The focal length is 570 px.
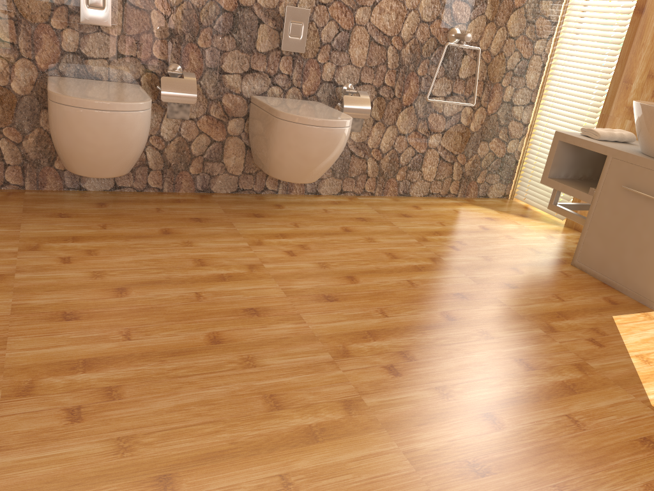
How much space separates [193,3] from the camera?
2.48 m

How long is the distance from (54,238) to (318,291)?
999mm

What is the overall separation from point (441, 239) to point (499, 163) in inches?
42.0

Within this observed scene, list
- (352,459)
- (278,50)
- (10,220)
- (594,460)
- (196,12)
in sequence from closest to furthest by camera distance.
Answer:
(352,459) → (594,460) → (10,220) → (196,12) → (278,50)

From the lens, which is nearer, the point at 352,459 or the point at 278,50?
the point at 352,459

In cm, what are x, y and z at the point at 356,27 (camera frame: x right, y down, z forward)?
(14, -108, 282)

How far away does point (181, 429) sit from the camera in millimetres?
1272

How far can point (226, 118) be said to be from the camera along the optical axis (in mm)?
2736

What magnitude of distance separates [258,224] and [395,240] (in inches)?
25.2

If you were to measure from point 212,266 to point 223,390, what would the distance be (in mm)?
744

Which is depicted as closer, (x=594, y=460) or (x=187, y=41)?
(x=594, y=460)

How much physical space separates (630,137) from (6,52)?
2783 millimetres

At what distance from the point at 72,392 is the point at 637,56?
300 cm

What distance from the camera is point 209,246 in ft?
7.39

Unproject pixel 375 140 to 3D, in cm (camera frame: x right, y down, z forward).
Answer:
(27, -58, 312)

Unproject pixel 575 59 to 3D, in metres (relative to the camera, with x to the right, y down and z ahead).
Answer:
(1.43, -1.07, 3.26)

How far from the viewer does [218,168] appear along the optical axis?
2820 mm

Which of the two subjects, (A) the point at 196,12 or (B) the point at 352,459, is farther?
(A) the point at 196,12

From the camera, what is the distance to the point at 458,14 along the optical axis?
9.92ft

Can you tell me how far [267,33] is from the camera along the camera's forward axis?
2659 millimetres

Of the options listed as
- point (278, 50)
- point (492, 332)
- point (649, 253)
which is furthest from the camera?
point (278, 50)

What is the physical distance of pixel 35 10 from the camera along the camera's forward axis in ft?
7.40

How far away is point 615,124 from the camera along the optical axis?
3030mm
